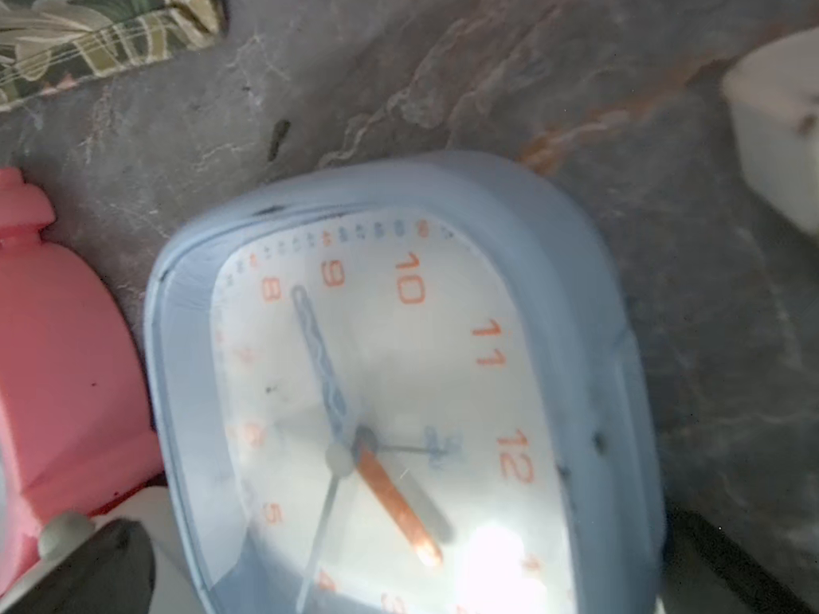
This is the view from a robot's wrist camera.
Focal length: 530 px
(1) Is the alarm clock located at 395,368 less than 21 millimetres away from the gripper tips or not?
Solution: No.
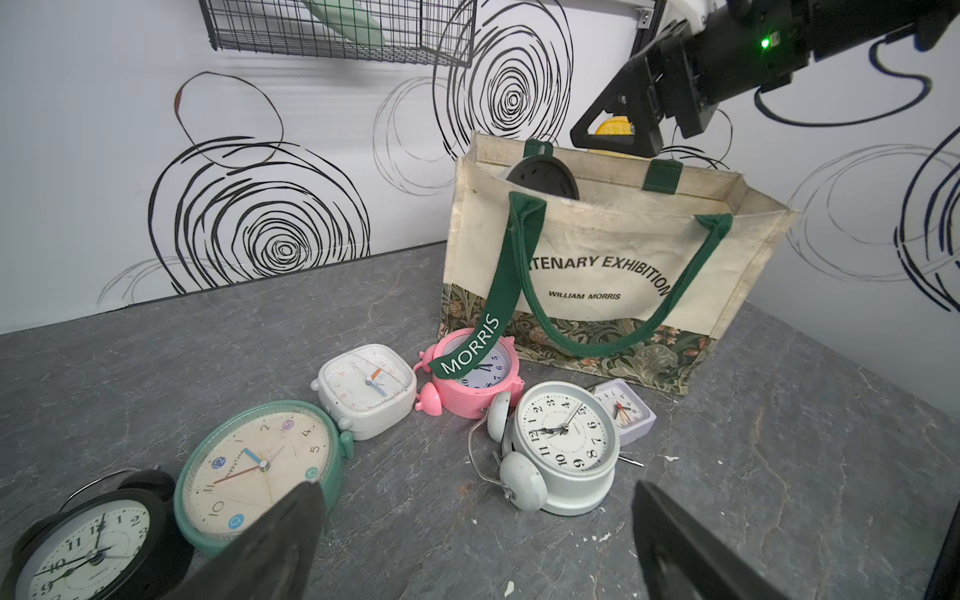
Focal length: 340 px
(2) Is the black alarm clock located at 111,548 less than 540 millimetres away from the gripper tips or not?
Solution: Yes.
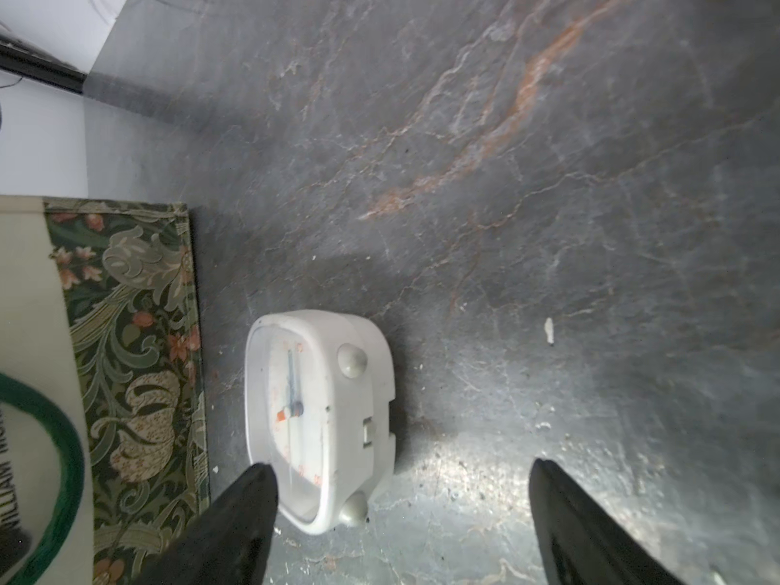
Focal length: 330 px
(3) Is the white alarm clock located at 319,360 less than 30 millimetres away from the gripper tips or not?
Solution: No.
